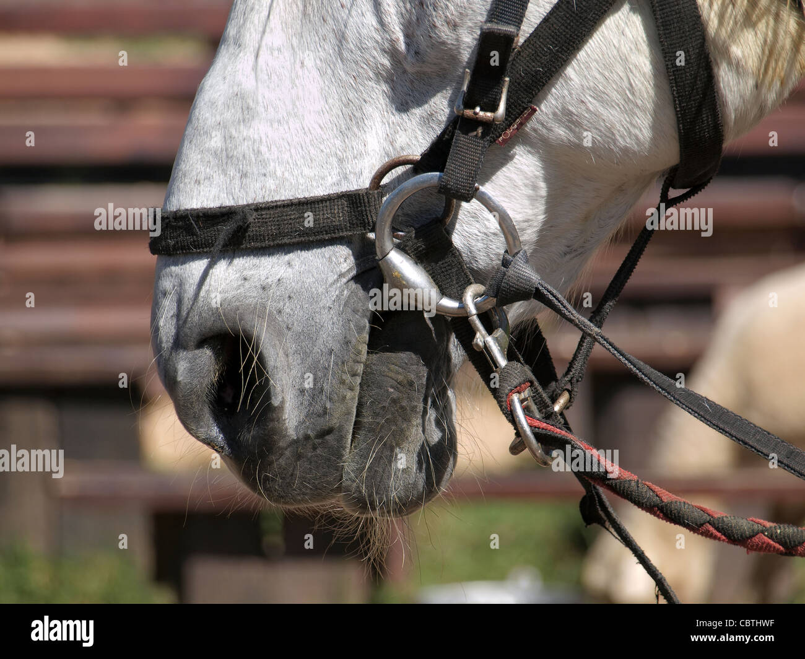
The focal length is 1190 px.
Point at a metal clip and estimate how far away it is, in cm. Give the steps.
Location: (498, 362)
Endpoints: (470, 285), (542, 466)
Size in the image = √((542 − 470)² + (466 − 285)²) = 195 px
Real size ≈ 10.0 cm
Distance = focal length × real size ÷ size in the image = 1190 × 10.0 ÷ 195 = 61.0 cm
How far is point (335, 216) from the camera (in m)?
0.616
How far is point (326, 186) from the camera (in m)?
0.621
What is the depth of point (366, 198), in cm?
61.5
